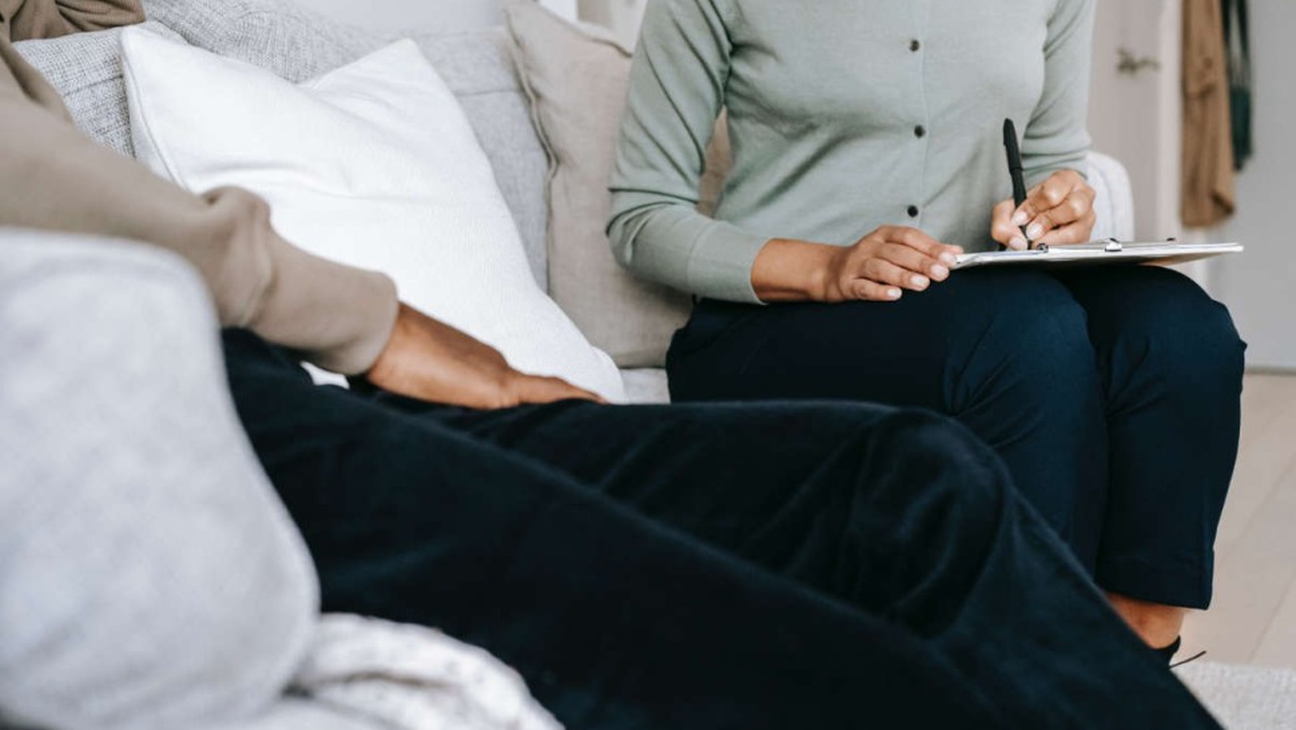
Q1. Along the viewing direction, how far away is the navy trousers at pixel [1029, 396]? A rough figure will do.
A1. 1.8 m or so.

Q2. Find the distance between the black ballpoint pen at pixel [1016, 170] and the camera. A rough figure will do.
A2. Around 2.0 m.

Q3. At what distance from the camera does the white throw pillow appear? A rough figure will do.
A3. The depth is 1.9 m.

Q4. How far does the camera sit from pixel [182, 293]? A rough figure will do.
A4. It's about 1.1 m away.

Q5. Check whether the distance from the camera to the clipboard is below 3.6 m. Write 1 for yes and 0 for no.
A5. 1

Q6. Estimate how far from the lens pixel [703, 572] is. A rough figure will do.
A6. Pixel [703, 572] sits about 1.3 m away.

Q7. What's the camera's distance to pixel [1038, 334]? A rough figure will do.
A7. It's about 1.9 m away.

